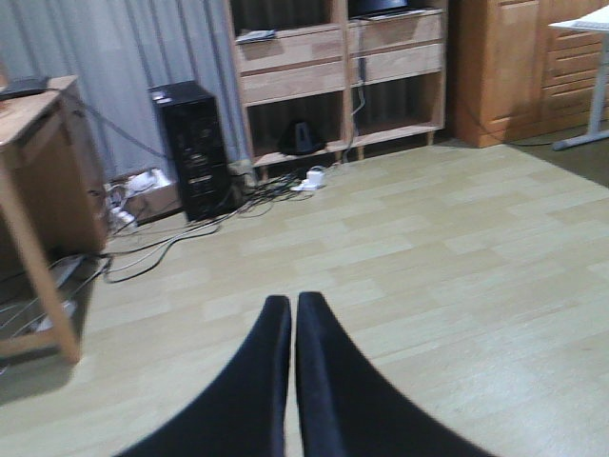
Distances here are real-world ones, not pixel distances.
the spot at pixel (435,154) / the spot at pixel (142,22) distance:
178cm
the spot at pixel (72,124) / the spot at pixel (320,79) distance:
123cm
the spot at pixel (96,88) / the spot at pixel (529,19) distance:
234cm
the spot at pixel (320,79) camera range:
251cm
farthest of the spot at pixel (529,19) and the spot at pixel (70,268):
the spot at pixel (529,19)
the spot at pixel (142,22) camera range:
255cm
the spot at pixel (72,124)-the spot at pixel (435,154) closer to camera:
the spot at pixel (72,124)
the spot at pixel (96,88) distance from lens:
261cm
